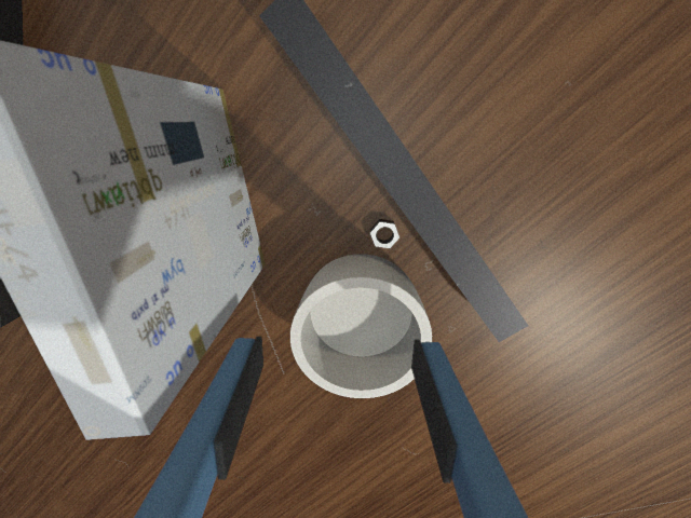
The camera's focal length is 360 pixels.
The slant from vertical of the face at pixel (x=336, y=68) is 90 degrees.
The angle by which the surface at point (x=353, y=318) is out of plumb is 90 degrees.
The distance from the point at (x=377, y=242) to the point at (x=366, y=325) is 36 millimeters.
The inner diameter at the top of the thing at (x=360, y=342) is 43 millimeters.
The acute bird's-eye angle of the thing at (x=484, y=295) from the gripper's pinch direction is 51 degrees.
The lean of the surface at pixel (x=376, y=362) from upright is 4 degrees.
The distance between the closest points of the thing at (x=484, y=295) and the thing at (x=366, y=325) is 13 millimeters.
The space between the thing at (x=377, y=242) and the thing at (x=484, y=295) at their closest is 6 millimeters.
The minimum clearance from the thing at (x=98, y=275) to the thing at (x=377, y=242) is 44 millimeters.
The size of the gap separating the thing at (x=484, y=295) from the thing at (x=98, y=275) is 26 millimeters.
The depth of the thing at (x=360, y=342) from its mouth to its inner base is 20 millimeters.
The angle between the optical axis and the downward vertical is 21 degrees.
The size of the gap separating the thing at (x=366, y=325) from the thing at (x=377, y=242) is 5 millimeters.
